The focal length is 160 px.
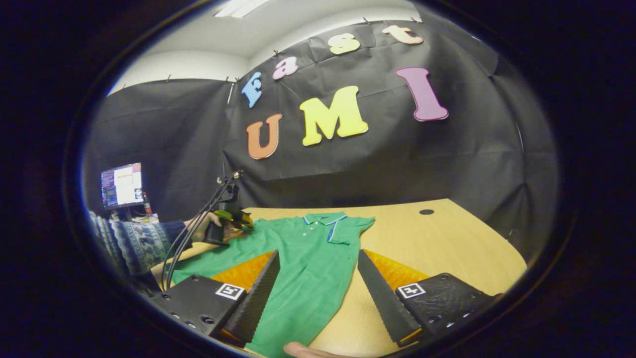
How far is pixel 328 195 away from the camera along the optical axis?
76.9 centimetres

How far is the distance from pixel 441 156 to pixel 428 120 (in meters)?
0.17

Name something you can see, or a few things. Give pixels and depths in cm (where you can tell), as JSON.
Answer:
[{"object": "monitor", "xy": [121, 186]}, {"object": "green polo shirt", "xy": [308, 263], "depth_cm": 29.1}, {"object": "patterned sleeve", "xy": [134, 243]}, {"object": "wooden table", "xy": [447, 248]}]

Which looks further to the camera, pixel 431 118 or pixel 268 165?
pixel 268 165

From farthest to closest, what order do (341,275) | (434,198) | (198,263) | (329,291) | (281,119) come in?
1. (281,119)
2. (434,198)
3. (198,263)
4. (341,275)
5. (329,291)

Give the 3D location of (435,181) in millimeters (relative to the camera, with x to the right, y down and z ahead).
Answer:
(487, 8, 528)

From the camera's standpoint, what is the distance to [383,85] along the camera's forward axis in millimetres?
565

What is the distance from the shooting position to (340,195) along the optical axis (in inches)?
29.26

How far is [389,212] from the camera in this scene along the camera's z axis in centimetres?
53.6

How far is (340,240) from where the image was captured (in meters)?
0.38

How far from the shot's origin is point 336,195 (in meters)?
0.75

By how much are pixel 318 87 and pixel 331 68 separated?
0.16 metres

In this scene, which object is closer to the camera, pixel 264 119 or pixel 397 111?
pixel 397 111

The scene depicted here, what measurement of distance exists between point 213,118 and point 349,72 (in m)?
1.04

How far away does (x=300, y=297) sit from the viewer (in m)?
0.18

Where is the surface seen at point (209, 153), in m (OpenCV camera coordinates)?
(-0.794, -0.216, 0.953)

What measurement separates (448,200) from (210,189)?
1379 millimetres

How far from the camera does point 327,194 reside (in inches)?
30.31
